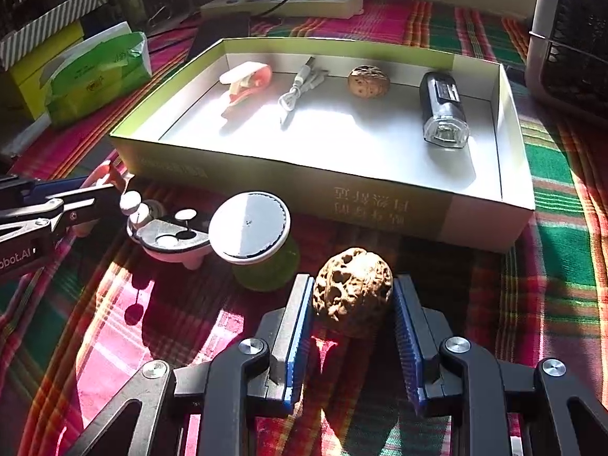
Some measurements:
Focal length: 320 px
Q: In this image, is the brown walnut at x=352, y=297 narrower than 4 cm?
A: yes
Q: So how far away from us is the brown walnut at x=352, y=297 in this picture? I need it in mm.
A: approx. 103 mm
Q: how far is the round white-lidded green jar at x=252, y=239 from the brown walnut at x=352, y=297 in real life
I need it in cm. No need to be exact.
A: approx. 5 cm
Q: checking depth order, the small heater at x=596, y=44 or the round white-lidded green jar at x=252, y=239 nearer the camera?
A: the round white-lidded green jar
